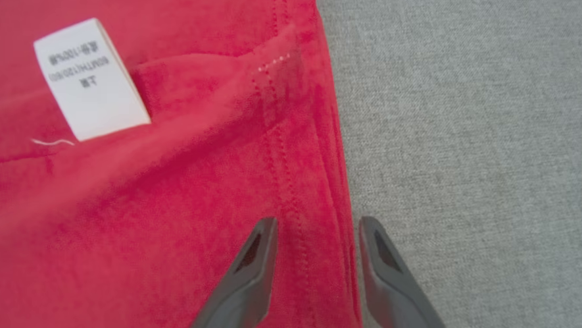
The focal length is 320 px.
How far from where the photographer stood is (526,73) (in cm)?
13.0

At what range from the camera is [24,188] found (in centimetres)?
11.6

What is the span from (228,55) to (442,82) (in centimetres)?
8.5

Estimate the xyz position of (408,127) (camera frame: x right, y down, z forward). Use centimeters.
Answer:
(4.6, -1.4, 12.3)

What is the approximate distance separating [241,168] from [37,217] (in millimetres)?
67

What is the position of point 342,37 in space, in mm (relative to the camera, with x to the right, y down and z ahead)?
(22, -54, 140)

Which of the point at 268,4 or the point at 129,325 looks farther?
the point at 268,4

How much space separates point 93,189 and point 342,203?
82 mm

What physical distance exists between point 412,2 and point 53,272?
0.17 metres

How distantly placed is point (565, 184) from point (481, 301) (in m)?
0.06

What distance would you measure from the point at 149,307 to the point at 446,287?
3.83 inches

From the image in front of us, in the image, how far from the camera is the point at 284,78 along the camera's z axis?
0.379ft

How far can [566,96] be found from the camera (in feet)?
0.41

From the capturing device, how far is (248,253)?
0.288ft

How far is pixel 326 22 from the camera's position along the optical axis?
144 mm

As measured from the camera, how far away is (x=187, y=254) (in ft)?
0.35

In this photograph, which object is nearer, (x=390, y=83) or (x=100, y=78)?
(x=100, y=78)

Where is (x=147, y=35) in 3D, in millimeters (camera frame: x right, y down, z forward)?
(-57, -51, 139)

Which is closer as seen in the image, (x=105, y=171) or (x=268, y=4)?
(x=105, y=171)

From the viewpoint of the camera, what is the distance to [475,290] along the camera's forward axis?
0.10m

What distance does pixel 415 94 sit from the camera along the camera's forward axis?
12.8cm
